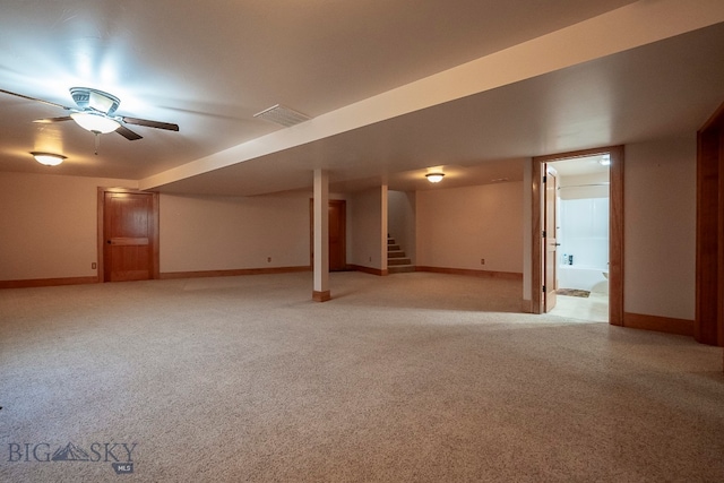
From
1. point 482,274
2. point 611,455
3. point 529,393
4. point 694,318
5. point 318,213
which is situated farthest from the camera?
point 482,274

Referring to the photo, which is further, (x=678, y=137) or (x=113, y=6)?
(x=678, y=137)

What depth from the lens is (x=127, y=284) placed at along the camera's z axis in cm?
656

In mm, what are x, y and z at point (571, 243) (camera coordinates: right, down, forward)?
(4852, 52, 7535)

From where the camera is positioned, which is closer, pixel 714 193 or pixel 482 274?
pixel 714 193

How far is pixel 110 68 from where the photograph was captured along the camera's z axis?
2.29 m

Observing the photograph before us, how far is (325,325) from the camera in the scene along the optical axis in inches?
142

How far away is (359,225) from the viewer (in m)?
8.92

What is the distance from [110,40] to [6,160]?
5.08m

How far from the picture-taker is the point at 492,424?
5.58 ft

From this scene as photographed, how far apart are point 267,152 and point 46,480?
3.28 m

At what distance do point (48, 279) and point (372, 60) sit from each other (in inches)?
303

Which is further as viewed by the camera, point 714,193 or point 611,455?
point 714,193

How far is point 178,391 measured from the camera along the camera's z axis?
2.06m

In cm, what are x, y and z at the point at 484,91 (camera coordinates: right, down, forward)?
(81, -99, 215)

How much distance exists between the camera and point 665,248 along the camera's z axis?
335 centimetres

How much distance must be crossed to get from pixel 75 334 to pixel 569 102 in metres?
4.86

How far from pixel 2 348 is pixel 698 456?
4824 mm

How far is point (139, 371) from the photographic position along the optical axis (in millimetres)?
2377

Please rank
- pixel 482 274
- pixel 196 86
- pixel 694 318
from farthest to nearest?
pixel 482 274 > pixel 694 318 > pixel 196 86

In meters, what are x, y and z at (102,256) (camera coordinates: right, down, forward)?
(-5.41, 0.31, 6.79)

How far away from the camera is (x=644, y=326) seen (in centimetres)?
346

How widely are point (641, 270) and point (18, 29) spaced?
5.41 m
